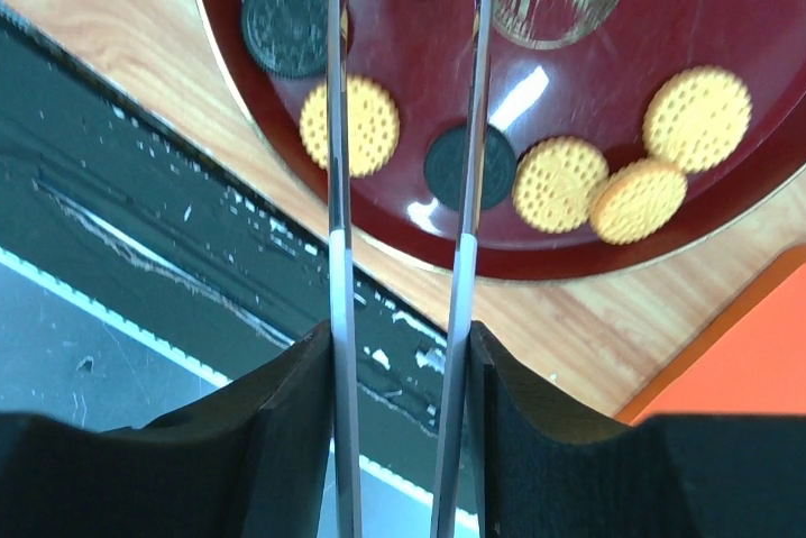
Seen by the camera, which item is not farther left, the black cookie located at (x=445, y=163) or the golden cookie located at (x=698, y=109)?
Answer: the golden cookie
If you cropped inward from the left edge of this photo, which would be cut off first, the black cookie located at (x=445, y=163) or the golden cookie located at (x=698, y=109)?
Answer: the black cookie
